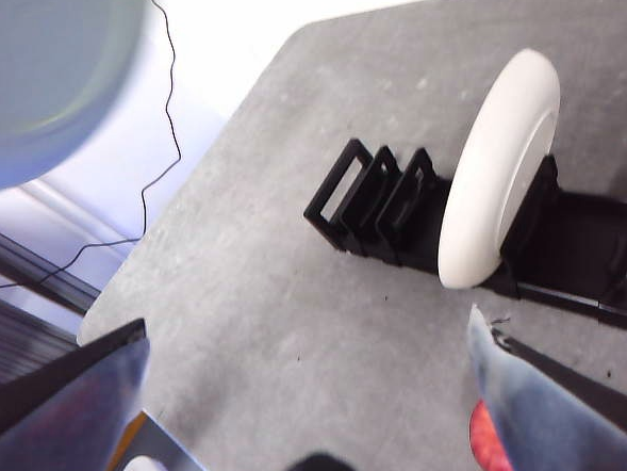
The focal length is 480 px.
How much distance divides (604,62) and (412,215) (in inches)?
10.63

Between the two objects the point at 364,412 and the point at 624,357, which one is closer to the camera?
the point at 364,412

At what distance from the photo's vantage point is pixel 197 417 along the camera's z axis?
0.264 ft

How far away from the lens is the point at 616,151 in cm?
46.8

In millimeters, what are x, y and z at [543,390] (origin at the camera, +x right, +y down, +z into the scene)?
(40, 27, 84)

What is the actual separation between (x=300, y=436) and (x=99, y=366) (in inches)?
16.83

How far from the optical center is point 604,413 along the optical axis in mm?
71

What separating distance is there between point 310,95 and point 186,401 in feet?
1.783

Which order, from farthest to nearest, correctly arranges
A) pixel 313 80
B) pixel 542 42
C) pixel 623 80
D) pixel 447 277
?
pixel 313 80, pixel 542 42, pixel 623 80, pixel 447 277

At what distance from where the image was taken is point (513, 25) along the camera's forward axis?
654 mm

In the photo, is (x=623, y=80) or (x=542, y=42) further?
(x=542, y=42)

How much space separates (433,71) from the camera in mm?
696

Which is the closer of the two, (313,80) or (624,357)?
(624,357)

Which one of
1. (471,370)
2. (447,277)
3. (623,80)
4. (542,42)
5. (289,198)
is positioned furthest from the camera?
(289,198)

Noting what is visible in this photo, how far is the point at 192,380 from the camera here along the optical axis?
2.016 feet

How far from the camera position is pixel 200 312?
26.86 inches

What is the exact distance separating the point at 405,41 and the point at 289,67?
0.269 m

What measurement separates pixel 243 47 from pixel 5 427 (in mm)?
1158

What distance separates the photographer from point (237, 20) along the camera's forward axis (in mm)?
1064

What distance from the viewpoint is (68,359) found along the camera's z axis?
0.086 meters

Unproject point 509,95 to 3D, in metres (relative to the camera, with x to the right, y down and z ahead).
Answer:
(0.128, -0.092, 0.317)

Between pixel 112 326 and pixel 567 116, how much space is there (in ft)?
2.346

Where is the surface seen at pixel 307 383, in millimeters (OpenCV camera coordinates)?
(-7, 158, 512)
